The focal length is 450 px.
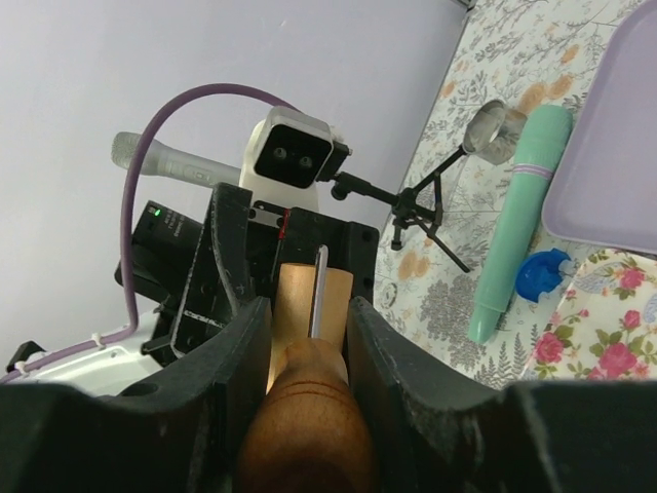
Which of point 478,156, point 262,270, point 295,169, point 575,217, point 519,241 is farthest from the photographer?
point 478,156

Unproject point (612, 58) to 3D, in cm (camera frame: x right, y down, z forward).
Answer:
(26.2, -17.4, 41.7)

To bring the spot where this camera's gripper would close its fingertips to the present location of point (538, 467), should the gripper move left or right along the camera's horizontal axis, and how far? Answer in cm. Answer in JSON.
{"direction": "right", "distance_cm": 2.1}

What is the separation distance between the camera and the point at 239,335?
105 mm

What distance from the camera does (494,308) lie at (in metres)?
0.42

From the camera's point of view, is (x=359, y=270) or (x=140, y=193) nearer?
(x=359, y=270)

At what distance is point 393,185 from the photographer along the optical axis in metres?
0.86

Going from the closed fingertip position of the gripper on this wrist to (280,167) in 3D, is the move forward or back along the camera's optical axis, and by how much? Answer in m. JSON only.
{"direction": "forward", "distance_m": 0.141}

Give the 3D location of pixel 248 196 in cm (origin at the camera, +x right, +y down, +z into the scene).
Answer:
(-4.6, -2.9, 25.7)

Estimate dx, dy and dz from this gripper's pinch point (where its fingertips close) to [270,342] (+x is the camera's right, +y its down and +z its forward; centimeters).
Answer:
(-1.1, 0.9, -1.7)

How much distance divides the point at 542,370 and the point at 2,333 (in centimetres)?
79.8

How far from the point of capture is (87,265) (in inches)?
28.75

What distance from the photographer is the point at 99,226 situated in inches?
28.60

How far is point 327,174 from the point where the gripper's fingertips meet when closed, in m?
0.17

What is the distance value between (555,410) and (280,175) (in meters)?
0.27

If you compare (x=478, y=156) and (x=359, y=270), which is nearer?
(x=359, y=270)

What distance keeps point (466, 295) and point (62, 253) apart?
25.05 inches

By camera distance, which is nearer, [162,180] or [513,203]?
[513,203]

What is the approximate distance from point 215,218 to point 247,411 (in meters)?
0.17

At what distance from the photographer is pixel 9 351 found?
72.0 centimetres

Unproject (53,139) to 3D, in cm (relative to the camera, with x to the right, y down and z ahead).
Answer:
(-43.7, -17.1, 68.8)

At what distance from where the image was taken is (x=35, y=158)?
684mm

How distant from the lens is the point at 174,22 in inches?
27.94

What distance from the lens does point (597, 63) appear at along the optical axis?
1.448ft

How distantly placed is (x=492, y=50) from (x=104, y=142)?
612 mm

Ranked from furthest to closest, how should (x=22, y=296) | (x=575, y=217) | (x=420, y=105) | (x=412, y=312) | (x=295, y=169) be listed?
1. (x=420, y=105)
2. (x=22, y=296)
3. (x=412, y=312)
4. (x=575, y=217)
5. (x=295, y=169)

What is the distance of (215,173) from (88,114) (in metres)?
0.33
